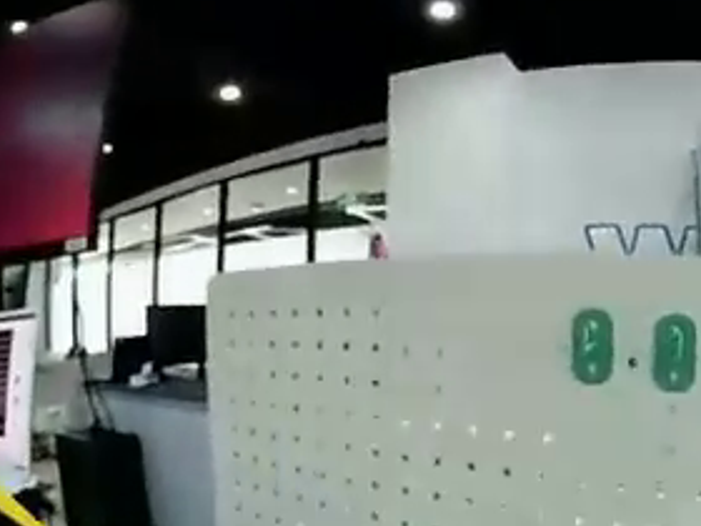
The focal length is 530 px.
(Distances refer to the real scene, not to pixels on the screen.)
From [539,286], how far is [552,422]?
0.09 m

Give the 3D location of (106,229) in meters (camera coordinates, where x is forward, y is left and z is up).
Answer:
(5.863, 2.883, 0.539)

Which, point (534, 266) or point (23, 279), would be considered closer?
point (534, 266)

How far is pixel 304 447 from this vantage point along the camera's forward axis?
41.2 cm

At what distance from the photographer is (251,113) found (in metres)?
4.30

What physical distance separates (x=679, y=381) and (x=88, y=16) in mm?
759

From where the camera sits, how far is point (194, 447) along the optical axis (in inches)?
82.75

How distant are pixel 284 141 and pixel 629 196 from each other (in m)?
2.88

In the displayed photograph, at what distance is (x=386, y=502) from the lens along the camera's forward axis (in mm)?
361

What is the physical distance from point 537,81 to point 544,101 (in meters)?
0.14

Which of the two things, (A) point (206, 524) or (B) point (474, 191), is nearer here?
(A) point (206, 524)

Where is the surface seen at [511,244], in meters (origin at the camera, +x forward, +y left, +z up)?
(2.612, -0.808, 0.115)

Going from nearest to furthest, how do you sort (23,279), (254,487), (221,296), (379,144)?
1. (254,487)
2. (221,296)
3. (23,279)
4. (379,144)

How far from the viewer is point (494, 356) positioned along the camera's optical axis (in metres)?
0.33

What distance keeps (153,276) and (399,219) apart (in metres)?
3.31

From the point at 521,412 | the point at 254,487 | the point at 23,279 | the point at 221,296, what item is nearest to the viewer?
the point at 521,412

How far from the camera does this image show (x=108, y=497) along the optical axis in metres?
2.15

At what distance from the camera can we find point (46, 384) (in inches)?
163.96

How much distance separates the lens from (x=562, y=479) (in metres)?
0.29

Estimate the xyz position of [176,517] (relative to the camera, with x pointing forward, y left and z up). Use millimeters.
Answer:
(2144, 834, -1118)

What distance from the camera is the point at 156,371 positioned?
109.21 inches

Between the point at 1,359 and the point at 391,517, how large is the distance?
637 millimetres

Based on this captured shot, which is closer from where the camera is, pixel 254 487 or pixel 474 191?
pixel 254 487
